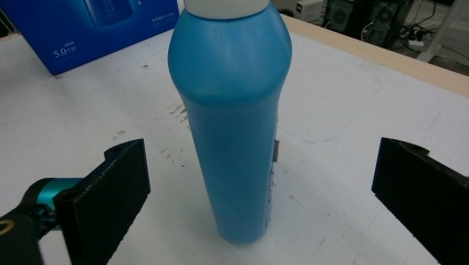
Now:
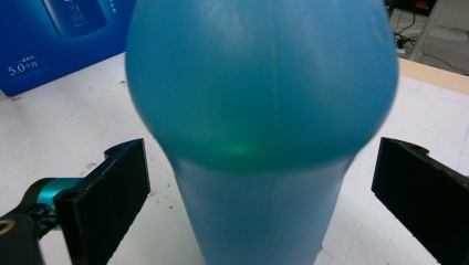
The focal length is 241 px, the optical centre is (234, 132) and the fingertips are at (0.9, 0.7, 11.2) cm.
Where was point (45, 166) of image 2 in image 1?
[86, 131]
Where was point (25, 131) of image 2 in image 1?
[69, 104]
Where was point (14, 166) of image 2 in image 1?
[63, 130]
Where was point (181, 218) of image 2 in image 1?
[191, 173]
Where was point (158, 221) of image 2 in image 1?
[173, 175]
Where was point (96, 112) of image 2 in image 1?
[124, 91]
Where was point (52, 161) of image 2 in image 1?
[91, 128]
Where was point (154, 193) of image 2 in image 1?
[169, 156]
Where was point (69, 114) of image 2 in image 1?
[102, 91]
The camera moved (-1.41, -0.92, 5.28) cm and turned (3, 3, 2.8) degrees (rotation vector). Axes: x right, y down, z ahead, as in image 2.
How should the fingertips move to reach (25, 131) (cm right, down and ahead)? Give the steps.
Same point in image 1: (69, 104)
Lens distortion: small
Corrected for the turn = (69, 104) rotated by (-3, -3, -2.8) degrees = (50, 125)
Disparity in x = 50 − 25 = 25 px
Pixels from centre = 50 − 234 = -184 px
Depth = (focal length × move right − pixels from centre × move ahead) / disparity = (241 × (-1.41) − (-184) × 5.28) / 25 = (-339.81 − (-971.52)) / 25 = 631.71 / 25 = 25.3 cm
Right of the camera ≈ -22.1 cm
Down from the camera ≈ 0.0 cm
From the fingertips = (right, down, depth) − fingertips = (-22.1, 0.0, 25.3) − (0.9, 0.7, 11.2) = (-23.0, -0.7, 14.1) cm
Is that point where the fingertips would close? no
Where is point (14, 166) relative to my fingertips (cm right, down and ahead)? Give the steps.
Same point in image 1: (63, 130)
Lens distortion: small
Corrected for the turn = (63, 130) rotated by (-3, -3, -2.8) degrees = (43, 152)
Disparity in x = 43 − 14 = 29 px
Pixels from centre = 43 − 234 = -191 px
Depth = (focal length × move right − pixels from centre × move ahead) / disparity = (241 × (-1.41) − (-191) × 5.28) / 29 = (-339.81 − (-1008.48)) / 29 = 668.67 / 29 = 23.1 cm
Right of the camera = (x − centre x) × depth / focal length = (14 − 234) × 23.1 / 241 = -21.1 cm
Down from the camera = (y − centre y) × depth / focal length = (166 − 132) × 23.1 / 241 = 3.3 cm
From the fingertips = (right, down, depth) − fingertips = (-21.1, 3.3, 23.1) − (0.9, 0.7, 11.2) = (-22.0, 2.6, 11.9) cm
Is that point where the fingertips would close? no
